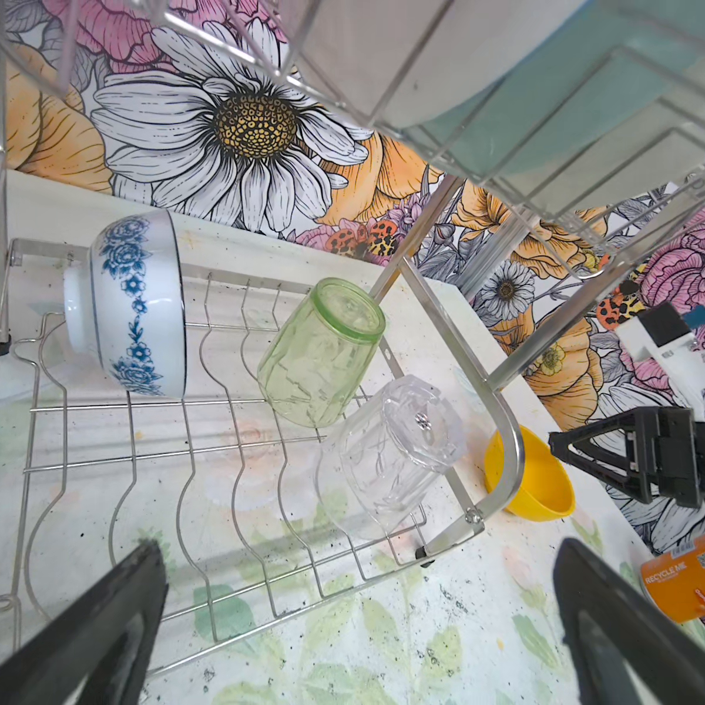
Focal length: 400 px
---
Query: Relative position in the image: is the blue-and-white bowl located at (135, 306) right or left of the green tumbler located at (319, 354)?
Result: Left
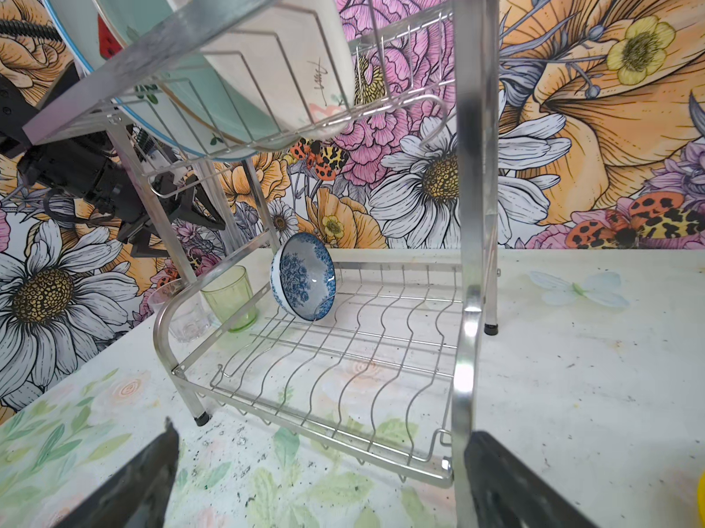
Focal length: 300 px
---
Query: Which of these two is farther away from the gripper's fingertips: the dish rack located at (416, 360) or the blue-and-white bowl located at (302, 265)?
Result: The blue-and-white bowl
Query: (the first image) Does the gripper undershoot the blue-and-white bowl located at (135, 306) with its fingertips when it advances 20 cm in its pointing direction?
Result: No
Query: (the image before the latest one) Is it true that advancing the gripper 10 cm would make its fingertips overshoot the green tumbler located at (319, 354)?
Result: No
